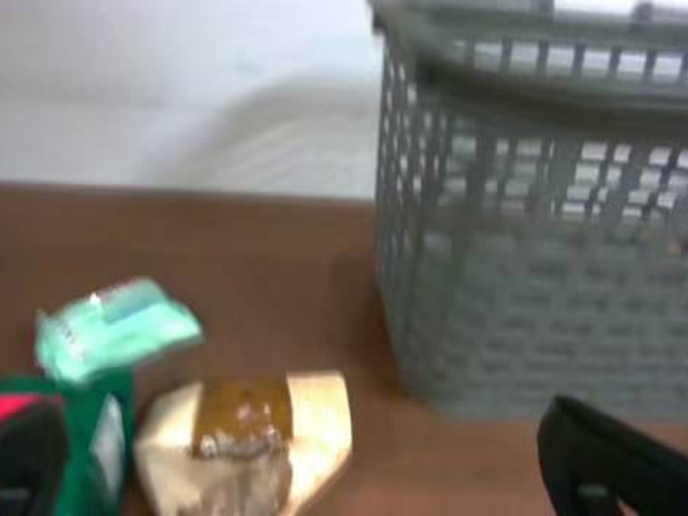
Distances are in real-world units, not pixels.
[INFO] point-to-point distance the spot at pixel (367,274)–the spot at pixel (350,70): 25 centimetres
[INFO] nearest to cam (the spot at pixel (541,336)|the spot at pixel (350,70)): the spot at pixel (541,336)
[INFO] the spot at pixel (361,456) → the spot at pixel (541,336) length: 15 centimetres
